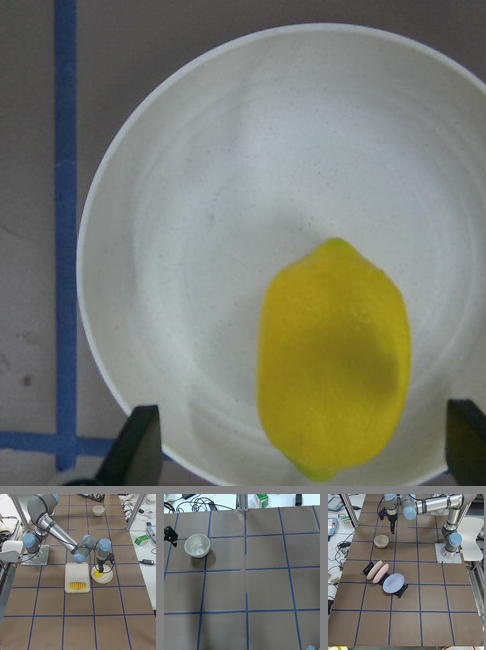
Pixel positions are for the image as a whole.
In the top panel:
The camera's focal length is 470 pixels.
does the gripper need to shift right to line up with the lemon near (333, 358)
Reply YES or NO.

YES

